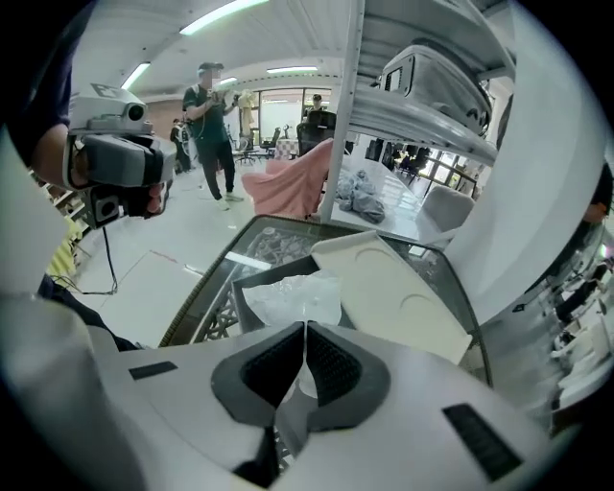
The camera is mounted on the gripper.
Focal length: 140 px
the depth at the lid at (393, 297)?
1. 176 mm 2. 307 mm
1
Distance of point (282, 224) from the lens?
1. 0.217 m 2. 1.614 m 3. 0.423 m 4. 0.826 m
3
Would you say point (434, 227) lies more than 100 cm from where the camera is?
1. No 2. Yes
1
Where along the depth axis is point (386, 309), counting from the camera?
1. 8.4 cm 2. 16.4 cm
2
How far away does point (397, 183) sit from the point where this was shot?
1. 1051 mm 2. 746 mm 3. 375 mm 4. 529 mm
1
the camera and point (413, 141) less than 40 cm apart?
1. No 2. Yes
1
